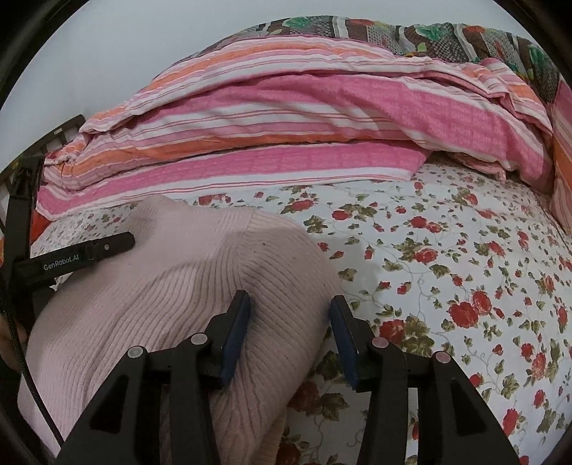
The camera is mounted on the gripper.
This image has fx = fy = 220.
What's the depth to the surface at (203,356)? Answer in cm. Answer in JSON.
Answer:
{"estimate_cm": 6.9}
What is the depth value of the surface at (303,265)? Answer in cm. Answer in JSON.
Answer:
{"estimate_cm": 13.8}
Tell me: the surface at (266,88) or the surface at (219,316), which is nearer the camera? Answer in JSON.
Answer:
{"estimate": "surface at (219,316)"}
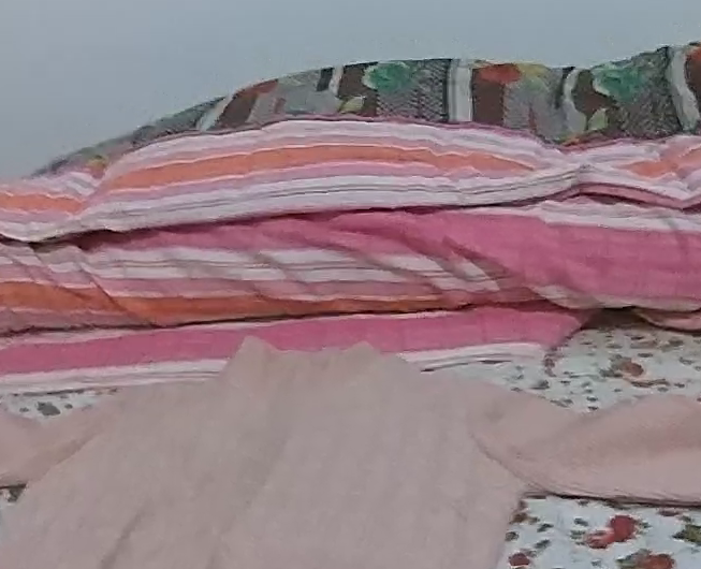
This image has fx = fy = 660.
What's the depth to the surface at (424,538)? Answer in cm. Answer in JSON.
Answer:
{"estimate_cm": 36.0}
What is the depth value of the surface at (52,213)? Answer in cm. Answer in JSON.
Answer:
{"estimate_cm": 75.1}
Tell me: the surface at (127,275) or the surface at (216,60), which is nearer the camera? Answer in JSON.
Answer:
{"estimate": "surface at (127,275)"}
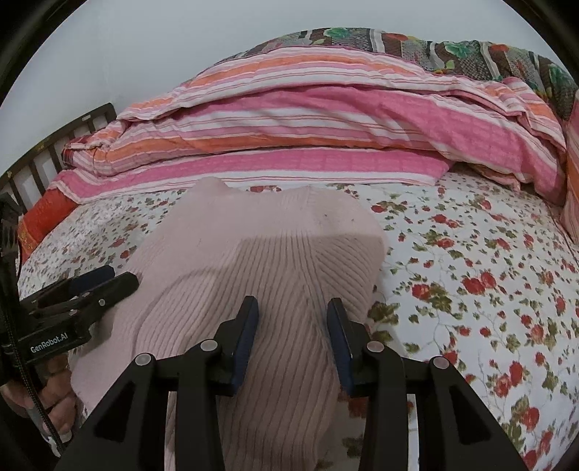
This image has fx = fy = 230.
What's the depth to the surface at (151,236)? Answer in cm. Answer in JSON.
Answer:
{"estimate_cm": 20.1}
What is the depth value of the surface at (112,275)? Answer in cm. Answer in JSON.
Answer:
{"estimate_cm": 18.3}
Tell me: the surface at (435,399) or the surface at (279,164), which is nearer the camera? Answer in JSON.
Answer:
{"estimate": "surface at (435,399)"}
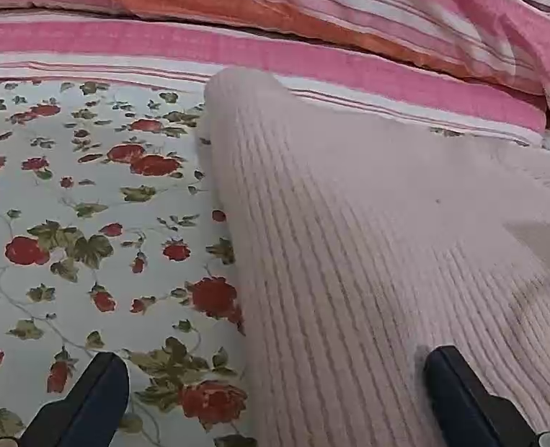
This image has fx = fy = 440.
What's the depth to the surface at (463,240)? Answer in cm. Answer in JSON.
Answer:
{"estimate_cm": 16.1}
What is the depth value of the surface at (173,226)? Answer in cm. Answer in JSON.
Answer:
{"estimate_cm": 19.2}
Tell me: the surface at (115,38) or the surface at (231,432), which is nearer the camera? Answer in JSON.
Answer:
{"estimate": "surface at (231,432)"}
